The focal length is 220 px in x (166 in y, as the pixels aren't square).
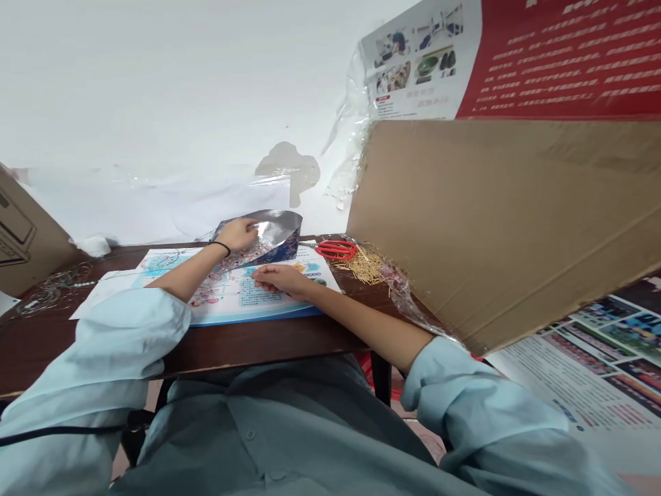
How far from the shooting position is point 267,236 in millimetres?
551

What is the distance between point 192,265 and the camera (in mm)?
298

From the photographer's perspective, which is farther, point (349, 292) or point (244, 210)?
point (244, 210)

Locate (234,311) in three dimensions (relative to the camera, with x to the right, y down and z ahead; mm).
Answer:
(-164, 145, 354)

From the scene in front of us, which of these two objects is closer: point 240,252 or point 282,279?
point 282,279

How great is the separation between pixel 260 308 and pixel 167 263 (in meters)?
0.275

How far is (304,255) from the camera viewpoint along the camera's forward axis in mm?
531

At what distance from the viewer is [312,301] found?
348 mm

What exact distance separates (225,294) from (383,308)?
0.291m

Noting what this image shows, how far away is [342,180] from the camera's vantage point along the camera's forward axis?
53.8 cm

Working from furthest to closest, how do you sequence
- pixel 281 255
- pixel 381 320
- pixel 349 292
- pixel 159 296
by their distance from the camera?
pixel 281 255 > pixel 349 292 > pixel 381 320 > pixel 159 296

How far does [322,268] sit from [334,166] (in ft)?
1.002

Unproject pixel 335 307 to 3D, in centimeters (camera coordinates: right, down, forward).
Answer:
(0.6, 11.8, 33.4)

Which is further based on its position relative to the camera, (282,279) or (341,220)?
(341,220)

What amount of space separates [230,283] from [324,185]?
367 mm

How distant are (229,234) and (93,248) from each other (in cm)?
35.8

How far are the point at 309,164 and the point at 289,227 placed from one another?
0.196m

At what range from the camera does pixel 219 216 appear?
19.38 inches

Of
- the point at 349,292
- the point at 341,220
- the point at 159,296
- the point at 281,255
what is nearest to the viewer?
the point at 159,296

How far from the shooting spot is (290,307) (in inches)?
15.04

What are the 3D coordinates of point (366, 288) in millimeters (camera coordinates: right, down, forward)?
(68, 108, 453)

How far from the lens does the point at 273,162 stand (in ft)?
1.502

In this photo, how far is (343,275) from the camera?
48.2 centimetres
